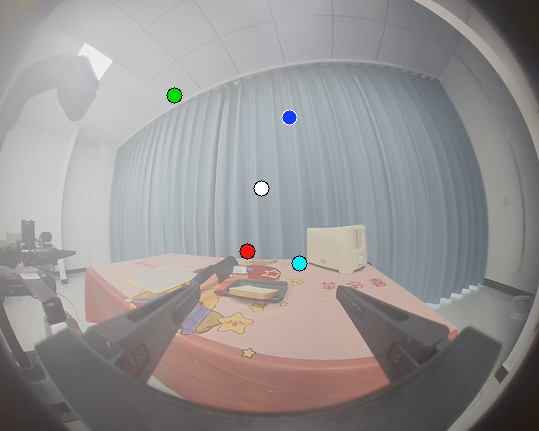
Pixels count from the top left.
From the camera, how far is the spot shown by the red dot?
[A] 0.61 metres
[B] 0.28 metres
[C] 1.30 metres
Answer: [C] 1.30 metres
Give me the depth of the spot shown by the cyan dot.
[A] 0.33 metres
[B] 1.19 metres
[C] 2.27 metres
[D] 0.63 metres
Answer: [D] 0.63 metres
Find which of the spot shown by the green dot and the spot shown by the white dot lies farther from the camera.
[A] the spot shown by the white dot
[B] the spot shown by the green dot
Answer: [B] the spot shown by the green dot
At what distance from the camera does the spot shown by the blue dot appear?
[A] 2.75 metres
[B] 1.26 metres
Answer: [B] 1.26 metres
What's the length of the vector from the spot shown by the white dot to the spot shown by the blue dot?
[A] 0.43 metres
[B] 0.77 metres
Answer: [B] 0.77 metres
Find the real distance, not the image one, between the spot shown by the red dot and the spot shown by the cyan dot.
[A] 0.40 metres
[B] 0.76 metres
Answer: [B] 0.76 metres
